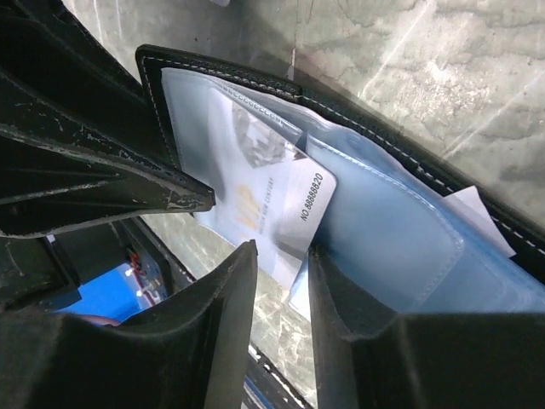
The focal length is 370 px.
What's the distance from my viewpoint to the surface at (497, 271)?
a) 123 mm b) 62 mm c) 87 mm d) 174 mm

c)

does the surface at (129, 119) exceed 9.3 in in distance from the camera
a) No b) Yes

a)

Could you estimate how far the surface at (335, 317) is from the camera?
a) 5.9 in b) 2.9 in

b)

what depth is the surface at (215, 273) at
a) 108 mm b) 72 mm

a)

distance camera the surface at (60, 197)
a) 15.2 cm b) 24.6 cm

a)

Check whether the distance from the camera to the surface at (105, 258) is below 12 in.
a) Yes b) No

b)

